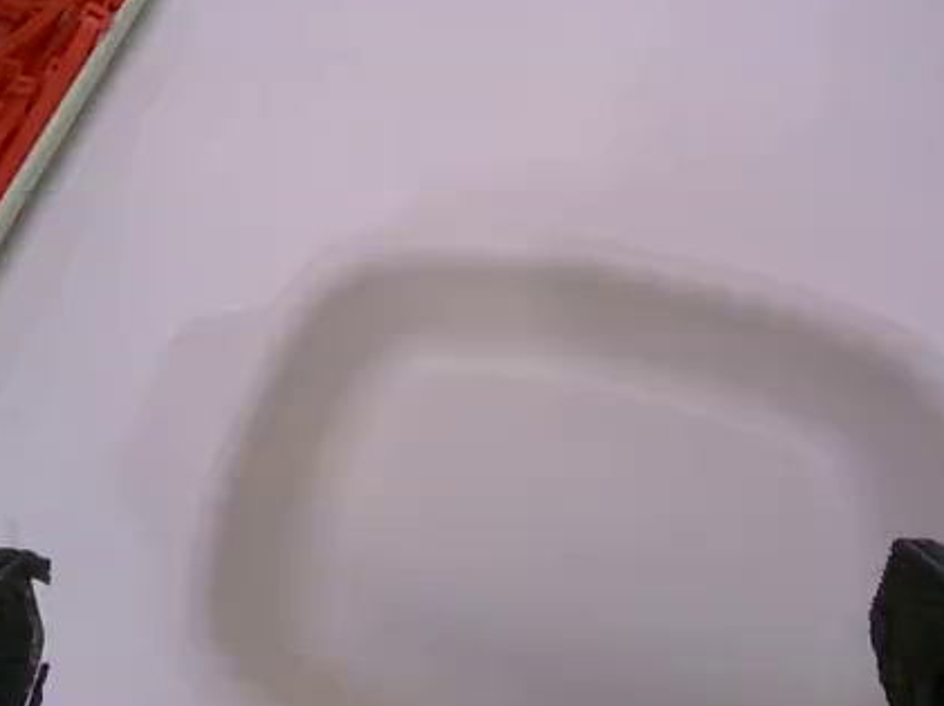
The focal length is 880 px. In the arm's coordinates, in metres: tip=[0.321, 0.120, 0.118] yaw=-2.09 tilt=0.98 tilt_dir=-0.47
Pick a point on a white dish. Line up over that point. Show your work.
White dish: pixel (590, 485)
Spot straight below the gripper: (519, 702)
Offset right in the picture ≈ 0.023 m
Offset up in the picture ≈ 0.057 m
Picture right, in the arm's axes = (cos(yaw), sin(yaw)) = (cos(-2.09), sin(-2.09)) = (-0.496, -0.868)
Picture up, in the arm's axes = (-sin(yaw), cos(yaw)) = (0.868, -0.496)
Move = offset right × picture right + offset up × picture up = 0.023 × (-0.496, -0.868) + 0.057 × (0.868, -0.496) = (0.038, -0.048) m
Target = tip + move = (0.321, 0.120) + (0.038, -0.048) = (0.359, 0.072) m
Distance to move = √(0.038² + (-0.048)²) = 0.061 m
Lined up to begin with (within 0.02 m)? 0.061 ≥ 0.02, so no
